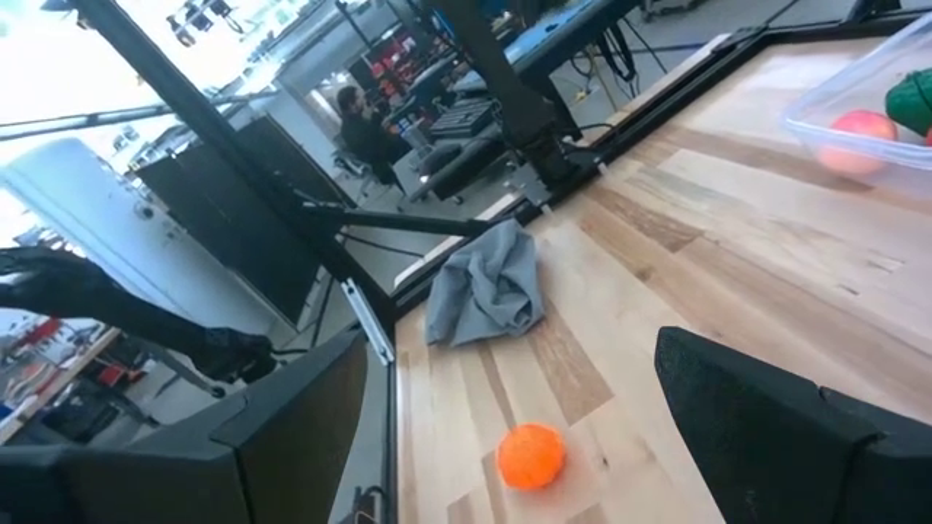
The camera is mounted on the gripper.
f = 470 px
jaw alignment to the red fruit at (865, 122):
right by 317 mm and up by 29 mm
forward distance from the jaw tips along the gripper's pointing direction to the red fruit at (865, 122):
306 mm
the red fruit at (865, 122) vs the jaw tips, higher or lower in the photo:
higher
